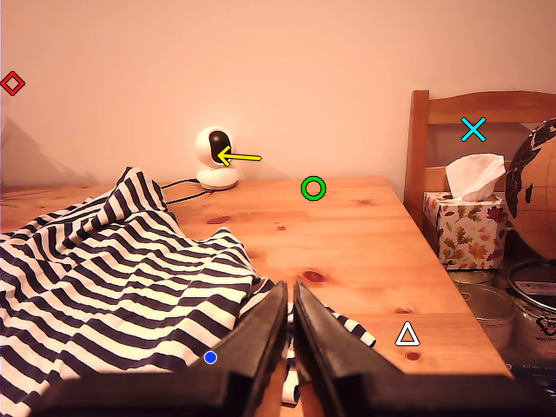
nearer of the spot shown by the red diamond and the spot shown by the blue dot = The spot shown by the blue dot.
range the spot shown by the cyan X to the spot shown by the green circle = 331 mm.
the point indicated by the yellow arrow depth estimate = 774 mm.
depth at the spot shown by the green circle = 801 mm.
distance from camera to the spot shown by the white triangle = 375 mm.
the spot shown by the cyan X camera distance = 777 mm.
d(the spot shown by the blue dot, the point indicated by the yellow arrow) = 711 mm.
